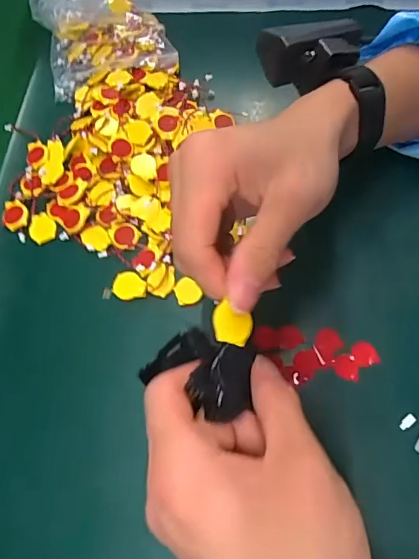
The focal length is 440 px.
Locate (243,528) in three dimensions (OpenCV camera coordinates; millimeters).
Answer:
(13, 87, 164)

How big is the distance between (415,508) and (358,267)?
0.150 m

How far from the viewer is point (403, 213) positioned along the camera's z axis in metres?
0.319

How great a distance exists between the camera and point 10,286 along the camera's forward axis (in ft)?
1.130

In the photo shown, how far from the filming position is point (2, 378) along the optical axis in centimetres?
32.7

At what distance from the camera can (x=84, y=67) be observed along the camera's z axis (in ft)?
1.289

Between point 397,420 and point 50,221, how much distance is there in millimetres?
284

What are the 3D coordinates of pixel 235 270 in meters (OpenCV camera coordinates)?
(0.013, -0.005, 0.207)

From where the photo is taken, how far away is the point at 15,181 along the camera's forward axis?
367mm

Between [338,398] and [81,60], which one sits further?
[81,60]

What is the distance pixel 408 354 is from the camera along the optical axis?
0.926ft

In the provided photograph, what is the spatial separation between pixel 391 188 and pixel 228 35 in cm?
24.6

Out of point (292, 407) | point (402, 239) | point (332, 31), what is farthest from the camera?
point (402, 239)

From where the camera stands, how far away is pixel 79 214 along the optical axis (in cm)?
34.1

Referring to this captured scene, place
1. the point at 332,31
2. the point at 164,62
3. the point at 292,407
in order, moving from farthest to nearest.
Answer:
the point at 164,62 > the point at 332,31 > the point at 292,407

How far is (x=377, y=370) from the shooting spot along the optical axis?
28.2cm

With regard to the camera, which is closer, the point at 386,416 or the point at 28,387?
the point at 386,416

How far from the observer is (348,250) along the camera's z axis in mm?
321

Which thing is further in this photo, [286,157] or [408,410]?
[408,410]

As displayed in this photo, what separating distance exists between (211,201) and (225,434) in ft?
0.352

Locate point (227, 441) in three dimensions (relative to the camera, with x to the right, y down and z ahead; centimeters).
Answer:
(0.9, 7.3, 20.9)

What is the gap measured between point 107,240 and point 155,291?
58mm

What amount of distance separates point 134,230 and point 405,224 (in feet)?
0.671
